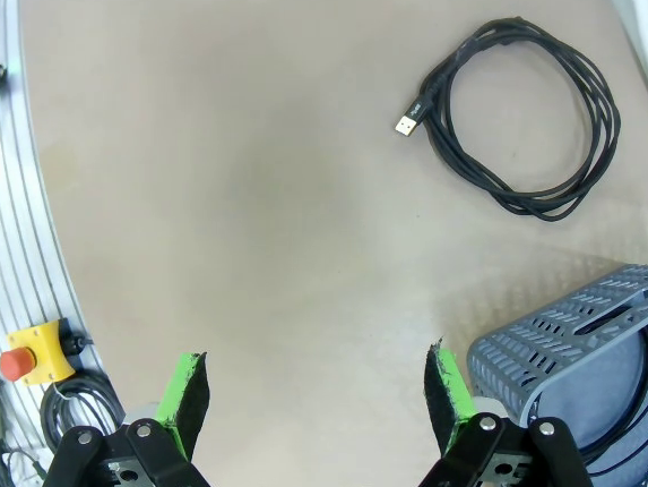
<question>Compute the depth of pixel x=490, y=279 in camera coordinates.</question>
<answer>31.2 centimetres</answer>
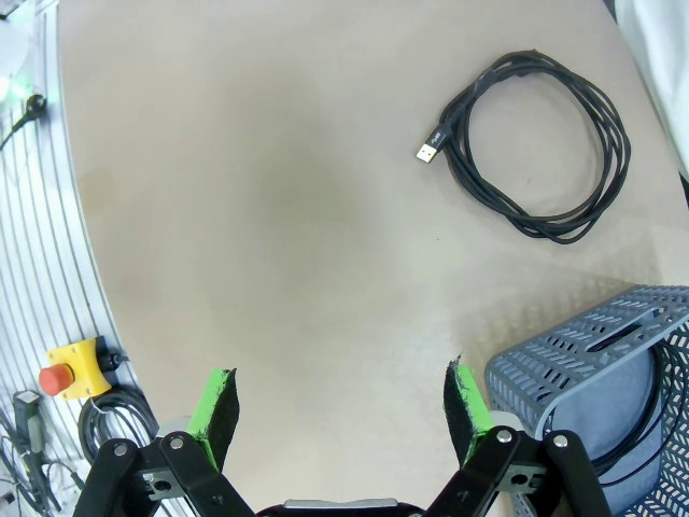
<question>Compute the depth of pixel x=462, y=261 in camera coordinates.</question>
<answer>30.9 centimetres</answer>
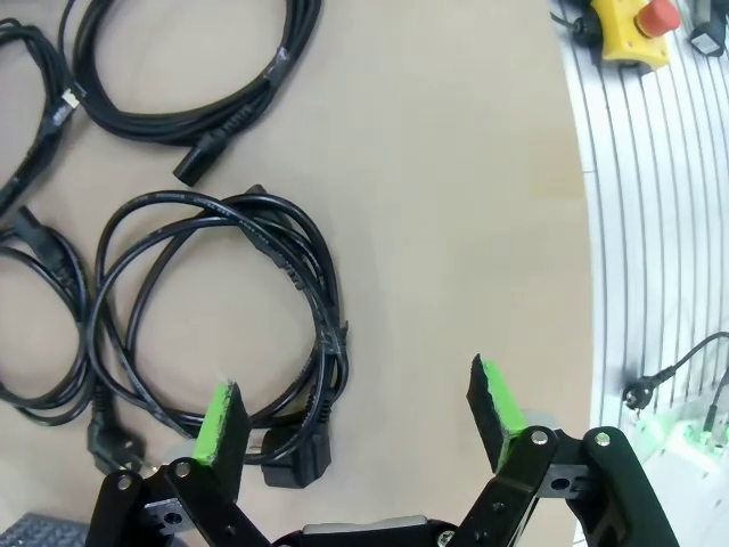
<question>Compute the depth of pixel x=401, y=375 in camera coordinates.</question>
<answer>24.2 centimetres</answer>
